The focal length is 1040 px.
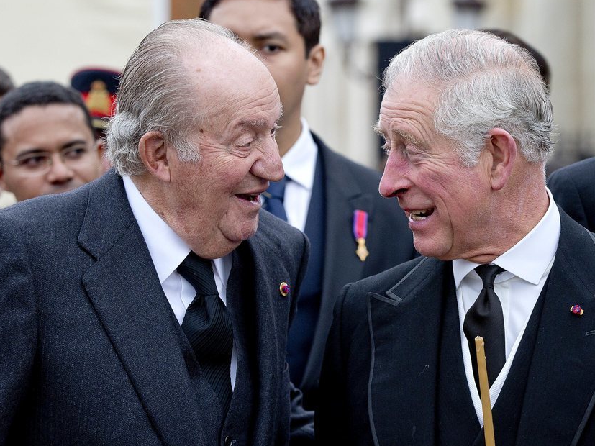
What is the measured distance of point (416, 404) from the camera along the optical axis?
290 cm

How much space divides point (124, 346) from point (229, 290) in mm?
471

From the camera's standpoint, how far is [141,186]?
116 inches

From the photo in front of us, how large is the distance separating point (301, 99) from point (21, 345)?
225cm

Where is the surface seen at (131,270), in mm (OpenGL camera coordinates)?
(-445, -128, -2784)

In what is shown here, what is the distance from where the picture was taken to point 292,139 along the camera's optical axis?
4.33 m

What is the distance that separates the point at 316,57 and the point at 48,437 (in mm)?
2520

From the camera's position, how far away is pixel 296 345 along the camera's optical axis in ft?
12.8

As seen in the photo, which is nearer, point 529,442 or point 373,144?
point 529,442

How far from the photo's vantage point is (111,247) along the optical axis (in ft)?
9.15

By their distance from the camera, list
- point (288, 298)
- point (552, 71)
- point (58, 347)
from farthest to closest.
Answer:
point (552, 71) > point (288, 298) > point (58, 347)

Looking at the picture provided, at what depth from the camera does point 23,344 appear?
8.40 feet

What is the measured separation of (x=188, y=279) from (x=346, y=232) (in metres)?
1.33

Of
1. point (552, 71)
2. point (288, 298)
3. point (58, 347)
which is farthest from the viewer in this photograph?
point (552, 71)

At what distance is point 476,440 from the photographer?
2.73 m

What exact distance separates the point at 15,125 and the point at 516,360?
97.8 inches

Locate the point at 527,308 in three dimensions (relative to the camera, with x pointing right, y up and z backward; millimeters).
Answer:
(640, -240, -2892)

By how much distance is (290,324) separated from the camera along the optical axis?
3.51 meters

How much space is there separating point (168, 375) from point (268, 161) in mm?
670

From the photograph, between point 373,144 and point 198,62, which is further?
point 373,144

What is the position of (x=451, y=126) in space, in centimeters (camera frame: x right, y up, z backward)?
(43, 27, -288)

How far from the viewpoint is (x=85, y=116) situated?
14.9ft

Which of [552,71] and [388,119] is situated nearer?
[388,119]
